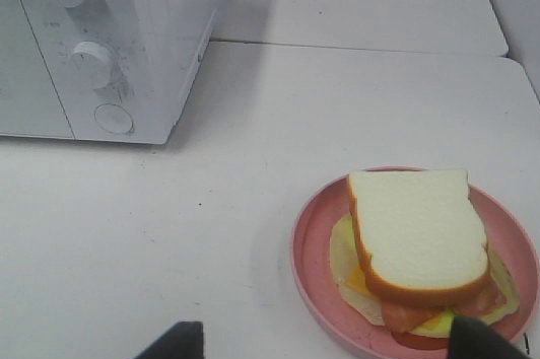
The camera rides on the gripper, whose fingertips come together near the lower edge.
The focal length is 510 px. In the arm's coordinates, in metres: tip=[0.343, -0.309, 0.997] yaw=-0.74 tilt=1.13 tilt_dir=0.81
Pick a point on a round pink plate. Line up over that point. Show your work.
Round pink plate: at (310, 263)
Where the gripper would land: below the image
Offset right in the image ~ 0.004 m
Offset up in the image ~ 0.214 m
Image right, in the arm's axes = (cos(yaw), sin(yaw)) = (cos(-0.74), sin(-0.74)) = (0.738, -0.674)
Image up, in the arm's axes = (-sin(yaw), cos(yaw)) = (0.674, 0.738)
Move = offset right * image right + offset up * image up = 0.004 * (0.738, -0.674) + 0.214 * (0.674, 0.738) = (0.147, 0.155) m
Target = tip + move = (0.343, -0.309) + (0.147, 0.155) = (0.490, -0.154) m
Distance to move = sqrt(0.147**2 + 0.155**2) = 0.214 m
Lined up before the move (within 0.02 m)? 0.214 >= 0.02, so no
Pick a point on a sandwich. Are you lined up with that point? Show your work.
Sandwich: at (418, 243)
Where the gripper would land: below the image
Offset right in the image ~ 0.085 m
Offset up in the image ~ 0.194 m
Image right, in the arm's axes = (cos(yaw), sin(yaw)) = (cos(-0.74), sin(-0.74)) = (0.738, -0.674)
Image up, in the arm's axes = (-sin(yaw), cos(yaw)) = (0.674, 0.738)
Move = offset right * image right + offset up * image up = 0.085 * (0.738, -0.674) + 0.194 * (0.674, 0.738) = (0.193, 0.086) m
Target = tip + move = (0.343, -0.309) + (0.193, 0.086) = (0.536, -0.223) m
Distance to move = sqrt(0.193**2 + 0.086**2) = 0.211 m
Lined up (within 0.02 m)? 0.211 >= 0.02, so no
